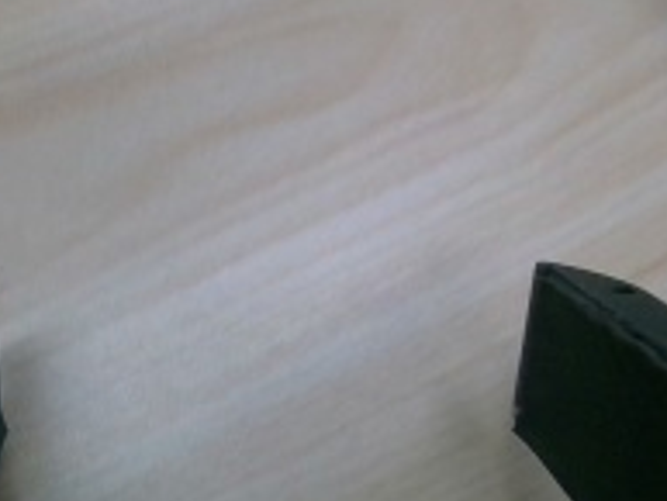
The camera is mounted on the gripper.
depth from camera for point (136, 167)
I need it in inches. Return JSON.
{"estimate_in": 4.9}
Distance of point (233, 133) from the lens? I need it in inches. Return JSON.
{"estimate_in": 5.2}
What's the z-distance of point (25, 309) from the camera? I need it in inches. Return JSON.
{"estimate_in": 4.4}
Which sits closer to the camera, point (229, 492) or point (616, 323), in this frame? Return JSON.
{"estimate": "point (616, 323)"}
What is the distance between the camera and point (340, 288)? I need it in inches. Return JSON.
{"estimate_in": 4.9}
